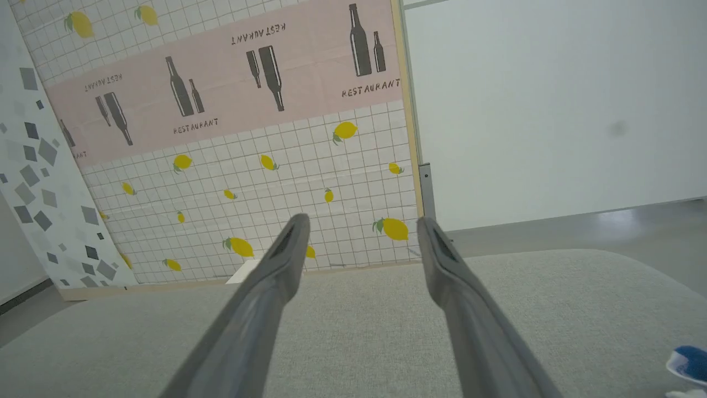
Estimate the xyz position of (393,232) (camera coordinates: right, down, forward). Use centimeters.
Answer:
(13.3, 12.2, 92.7)

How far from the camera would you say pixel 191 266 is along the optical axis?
43.42 inches

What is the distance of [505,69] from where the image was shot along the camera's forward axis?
0.889 m

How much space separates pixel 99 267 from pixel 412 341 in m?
1.512

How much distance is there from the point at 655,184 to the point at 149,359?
148.1 cm

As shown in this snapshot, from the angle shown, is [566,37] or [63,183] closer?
[566,37]

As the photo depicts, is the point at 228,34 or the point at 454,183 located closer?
the point at 228,34

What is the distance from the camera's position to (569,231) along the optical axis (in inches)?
40.53

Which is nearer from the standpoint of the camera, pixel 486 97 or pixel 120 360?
pixel 120 360

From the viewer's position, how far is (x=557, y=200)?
39.41 inches

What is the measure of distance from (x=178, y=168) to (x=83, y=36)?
1.701ft

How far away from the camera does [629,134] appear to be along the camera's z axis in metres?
0.896

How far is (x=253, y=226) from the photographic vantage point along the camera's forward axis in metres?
0.998

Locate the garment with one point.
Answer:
(688, 360)

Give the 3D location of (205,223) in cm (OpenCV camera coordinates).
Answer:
(-55.8, 10.0, 102.0)

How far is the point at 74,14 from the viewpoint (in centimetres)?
83.0

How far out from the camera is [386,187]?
88.1 cm

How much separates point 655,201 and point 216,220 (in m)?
1.608
